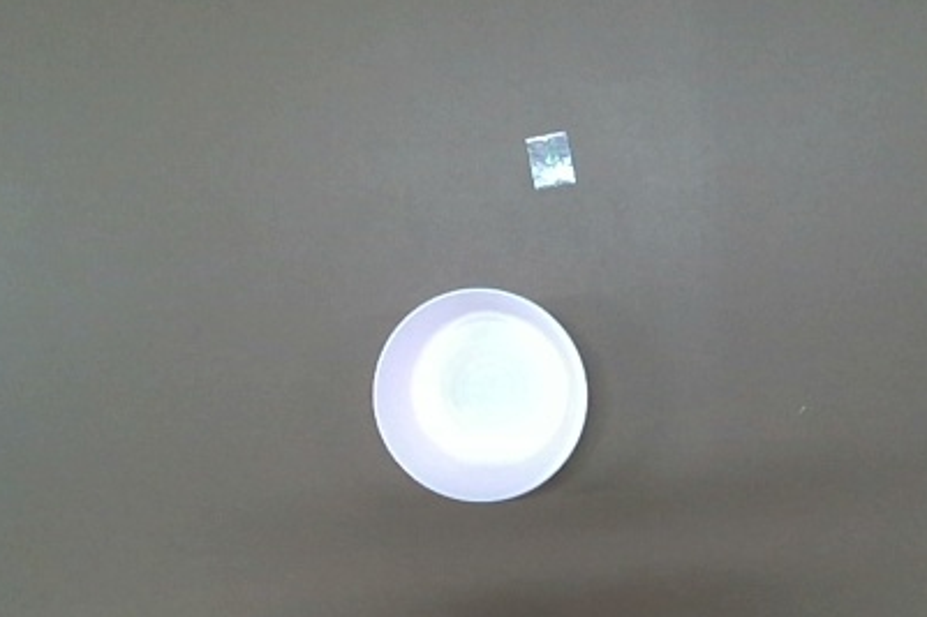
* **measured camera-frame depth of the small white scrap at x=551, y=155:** 52.3 centimeters
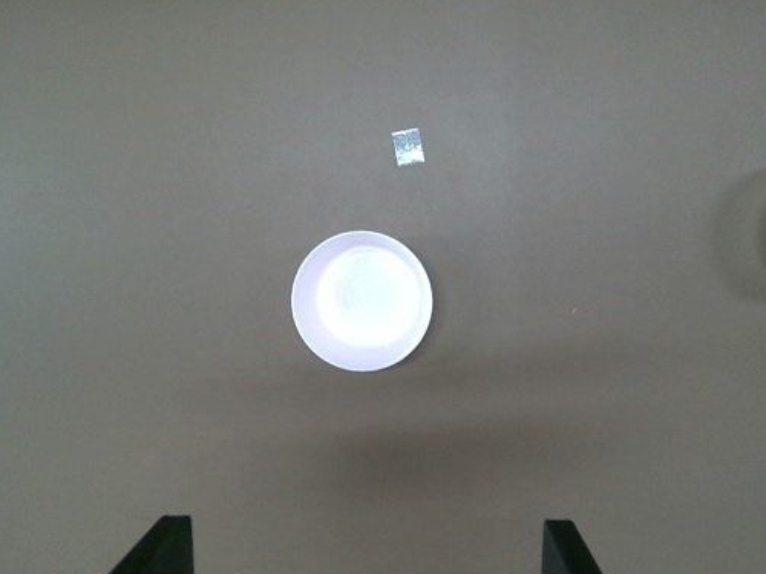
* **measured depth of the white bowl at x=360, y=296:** 54.5 centimeters
